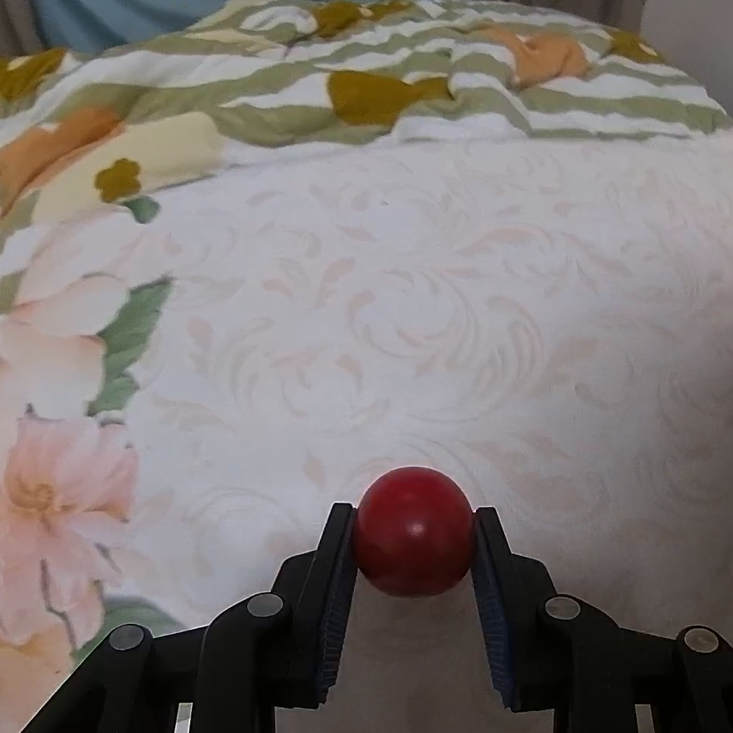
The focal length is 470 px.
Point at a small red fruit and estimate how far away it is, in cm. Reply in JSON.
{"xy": [411, 519], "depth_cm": 10.2}
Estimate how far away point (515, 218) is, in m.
0.206
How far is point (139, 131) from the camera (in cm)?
47.4
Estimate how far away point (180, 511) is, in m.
0.142
